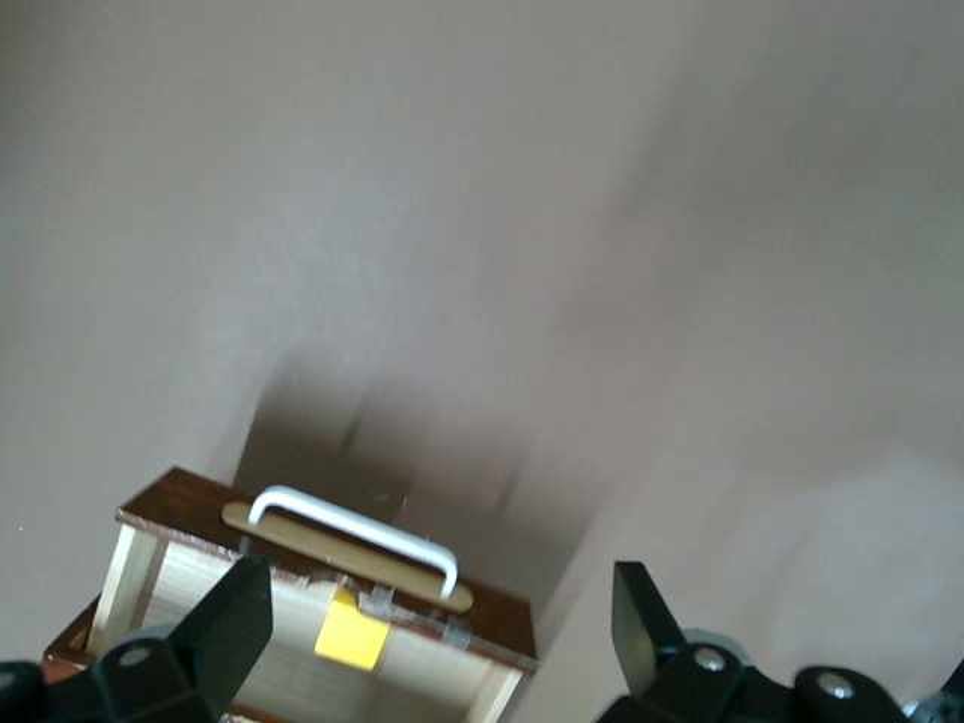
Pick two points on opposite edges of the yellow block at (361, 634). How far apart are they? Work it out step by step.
True size ≈ 4.9 cm
Endpoints: (324, 619), (382, 643)
Size in the image = √((382 - 324)² + (643 - 619)²) = 63 px
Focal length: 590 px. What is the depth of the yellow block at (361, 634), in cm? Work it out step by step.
Distance = focal length · true size / size in the image = 590 · 4.9 / 63 = 45.9 cm
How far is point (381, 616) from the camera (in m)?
0.417
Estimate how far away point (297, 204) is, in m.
0.523
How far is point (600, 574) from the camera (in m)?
0.623
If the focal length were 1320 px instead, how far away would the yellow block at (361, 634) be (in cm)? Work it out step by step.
Distance = focal length · true size / size in the image = 1320 · 4.9 / 63 = 102.7 cm
